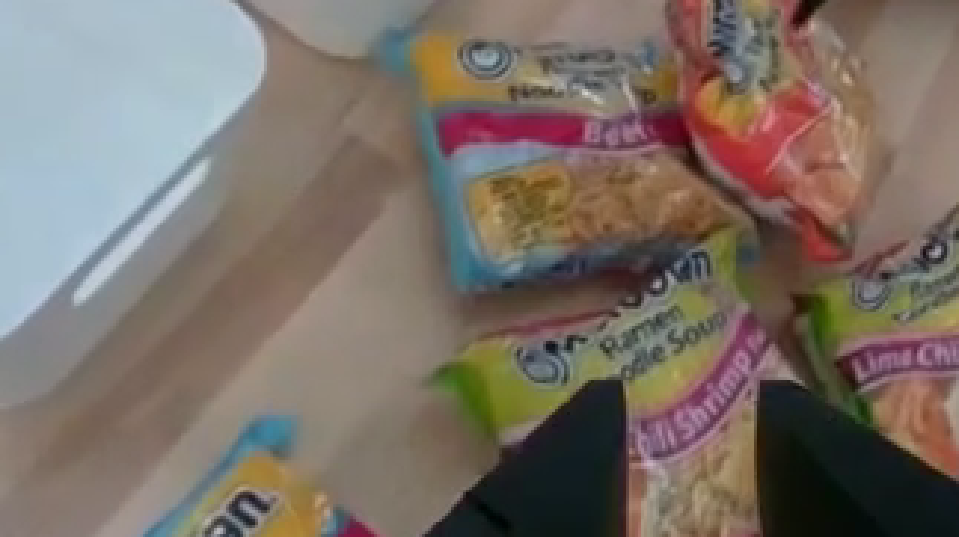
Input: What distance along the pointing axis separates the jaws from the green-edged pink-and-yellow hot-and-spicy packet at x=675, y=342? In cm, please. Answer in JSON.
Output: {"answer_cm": 21}
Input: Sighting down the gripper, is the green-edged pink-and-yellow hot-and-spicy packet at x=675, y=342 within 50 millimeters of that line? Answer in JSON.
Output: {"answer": false}
